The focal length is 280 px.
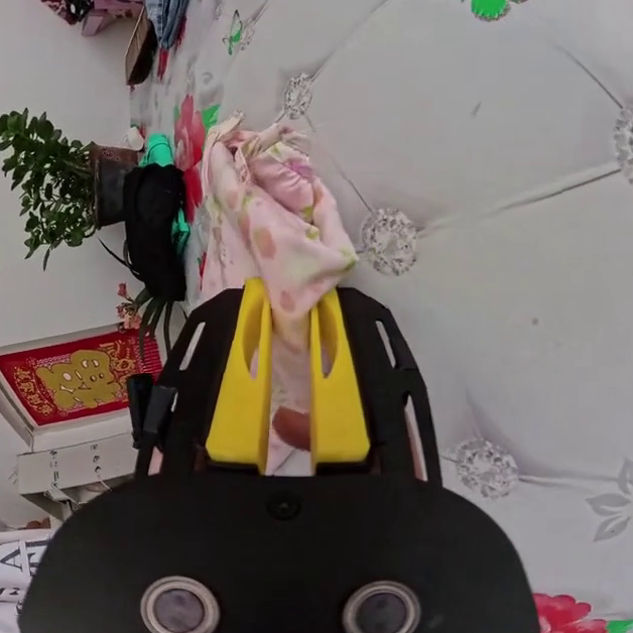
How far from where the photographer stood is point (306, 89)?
147 millimetres

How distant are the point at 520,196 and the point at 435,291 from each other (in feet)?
0.18

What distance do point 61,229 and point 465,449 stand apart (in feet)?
2.76

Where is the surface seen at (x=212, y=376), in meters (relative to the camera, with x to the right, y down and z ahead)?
(-0.029, 0.017, 0.076)

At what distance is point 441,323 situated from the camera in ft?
0.41

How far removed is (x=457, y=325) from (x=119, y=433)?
2.35m

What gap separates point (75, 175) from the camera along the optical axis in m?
0.51

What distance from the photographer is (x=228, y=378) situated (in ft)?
0.25

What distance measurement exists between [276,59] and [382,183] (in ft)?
0.47

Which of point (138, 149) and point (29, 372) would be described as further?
point (29, 372)

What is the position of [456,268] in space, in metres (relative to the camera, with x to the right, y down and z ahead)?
(0.060, -0.019, 0.113)

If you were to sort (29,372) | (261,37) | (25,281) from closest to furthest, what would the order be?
(261,37) < (25,281) < (29,372)

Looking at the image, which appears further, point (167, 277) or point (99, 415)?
point (99, 415)

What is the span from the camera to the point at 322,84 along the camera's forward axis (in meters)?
0.14

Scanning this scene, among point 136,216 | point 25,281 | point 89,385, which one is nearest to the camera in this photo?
point 136,216

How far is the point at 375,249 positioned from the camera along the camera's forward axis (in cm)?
14.5

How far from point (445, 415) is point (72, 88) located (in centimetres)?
140.0

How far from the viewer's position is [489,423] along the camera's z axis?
112 mm

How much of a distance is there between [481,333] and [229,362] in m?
0.10

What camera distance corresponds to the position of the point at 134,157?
746 mm

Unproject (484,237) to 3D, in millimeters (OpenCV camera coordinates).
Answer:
(67, -29, 100)

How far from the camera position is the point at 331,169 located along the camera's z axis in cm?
15.4
